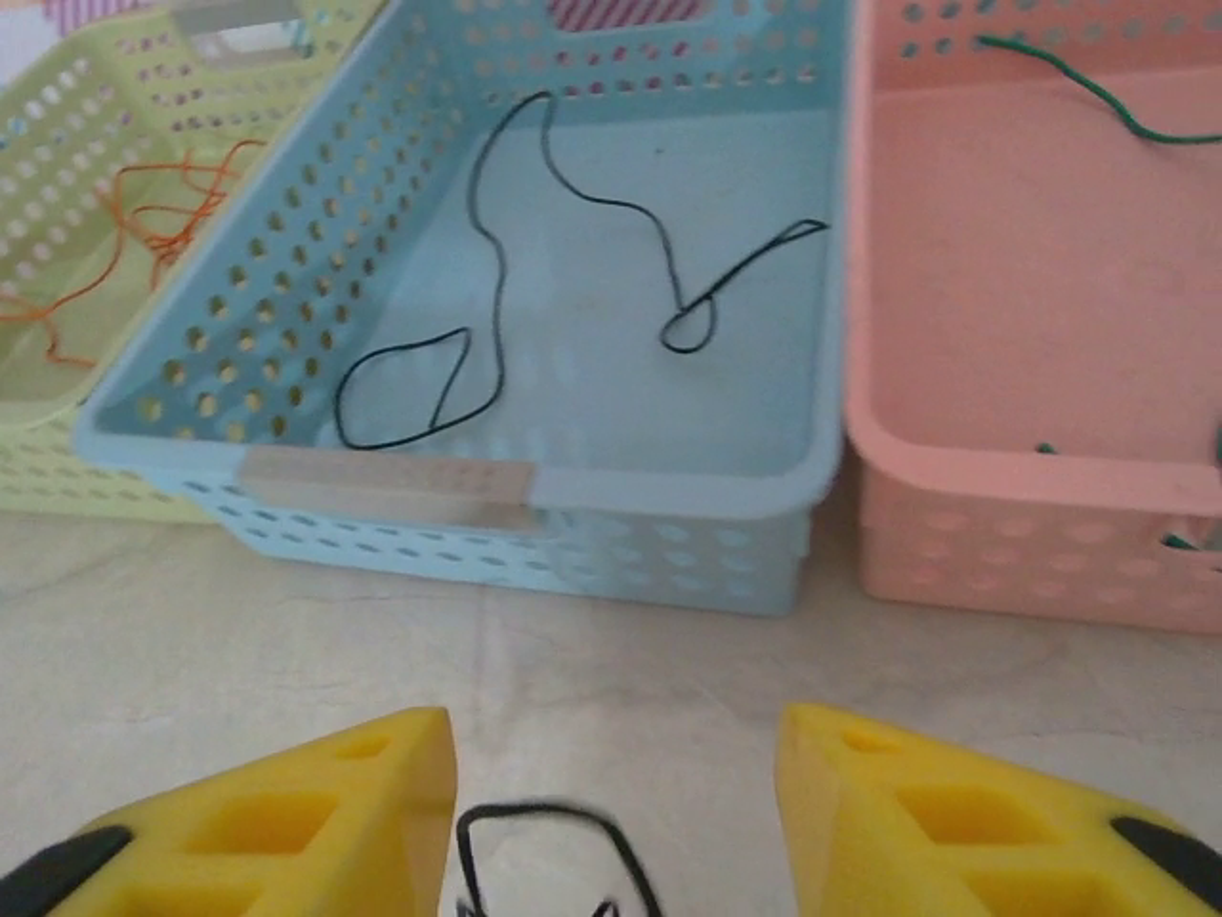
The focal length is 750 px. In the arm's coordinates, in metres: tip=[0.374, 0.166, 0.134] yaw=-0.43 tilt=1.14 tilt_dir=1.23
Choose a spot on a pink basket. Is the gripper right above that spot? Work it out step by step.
Pink basket: at (1037, 253)
Going straight down, the gripper lands at: (706, 897)
Offset right in the picture ≈ 0.145 m
Offset up in the picture ≈ 0.205 m
Picture right, in the arm's axes = (cos(yaw), sin(yaw)) = (cos(-0.43), sin(-0.43)) = (0.909, -0.417)
Picture up, in the arm's axes = (-sin(yaw), cos(yaw)) = (0.417, 0.909)
Move = offset right × picture right + offset up × picture up = 0.145 × (0.909, -0.417) + 0.205 × (0.417, 0.909) = (0.217, 0.126) m
Target = tip + move = (0.374, 0.166) + (0.217, 0.126) = (0.591, 0.292) m
Distance to move = √(0.217² + 0.126²) = 0.251 m
Lined up (within 0.02 m)? 0.251 ≥ 0.02, so no
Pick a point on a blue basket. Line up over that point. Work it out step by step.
Blue basket: at (676, 501)
Going straight down, the gripper lands at: (706, 897)
Offset right in the picture ≈ 0.007 m (measured in the arm's xy plane; from this camera angle, the point appears left of the landing spot)
Offset up in the picture ≈ 0.062 m
Picture right, in the arm's axes = (cos(yaw), sin(yaw)) = (cos(-0.43), sin(-0.43)) = (0.909, -0.417)
Picture up, in the arm's axes = (-sin(yaw), cos(yaw)) = (0.417, 0.909)
Move = offset right × picture right + offset up × picture up = 0.007 × (0.909, -0.417) + 0.062 × (0.417, 0.909) = (0.032, 0.053) m
Target = tip + move = (0.374, 0.166) + (0.032, 0.053) = (0.406, 0.219) m
Distance to move = √(0.032² + 0.053²) = 0.062 m
Lined up before moving (within 0.02 m)? 0.062 ≥ 0.02, so no
